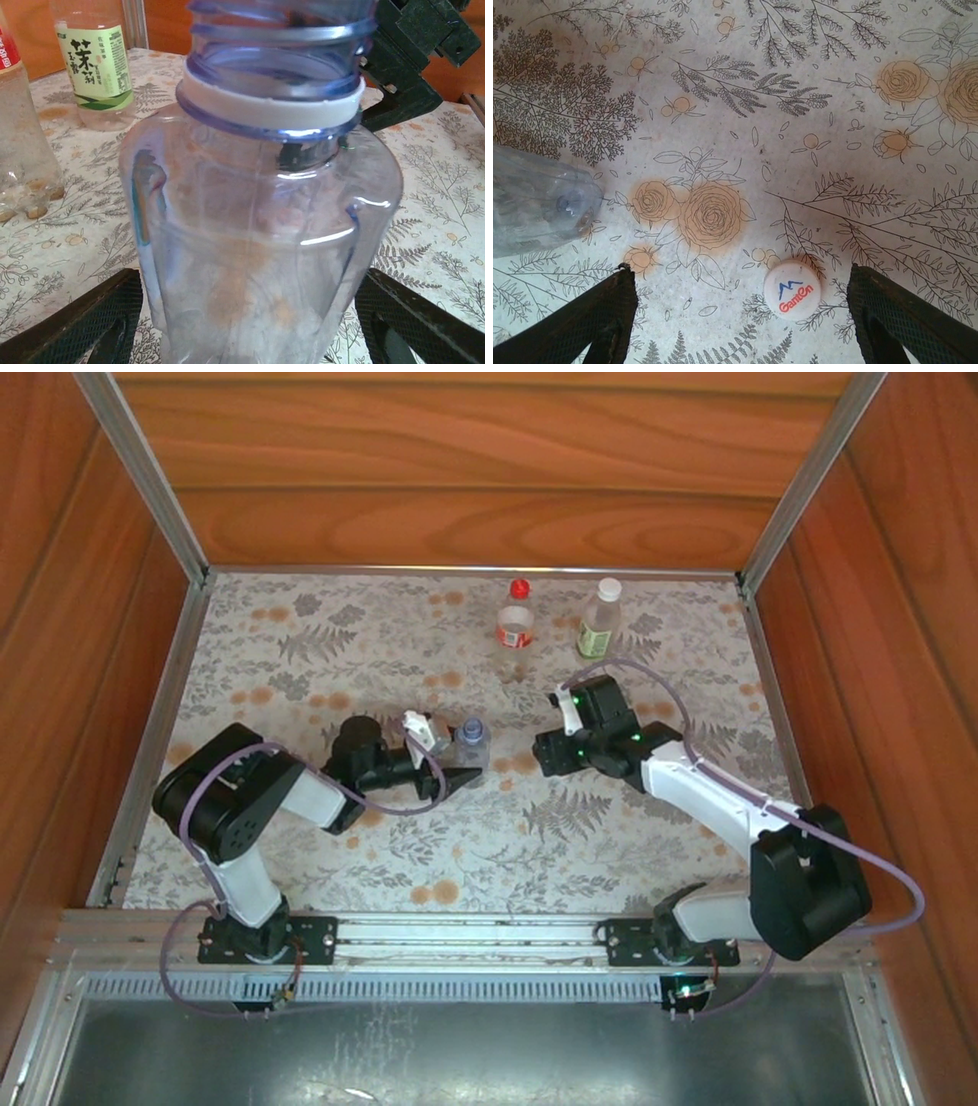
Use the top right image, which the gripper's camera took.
Operator: Give the two-axis move, ignoring depth, that centers the gripper on the white cap at (x=790, y=288). Use centimetres. Use a full sentence.
Robot: Before approaching the white cap at (x=790, y=288), the arm must first move 2.7cm right and 5.1cm down.
Operator: Distance the end effector must still advance to come level with the white cap at (x=790, y=288), in centimetres? Use a full sentence.
Robot: In the pointing direction, the distance still to close between the jaws and the white cap at (x=790, y=288) is 4.7cm.
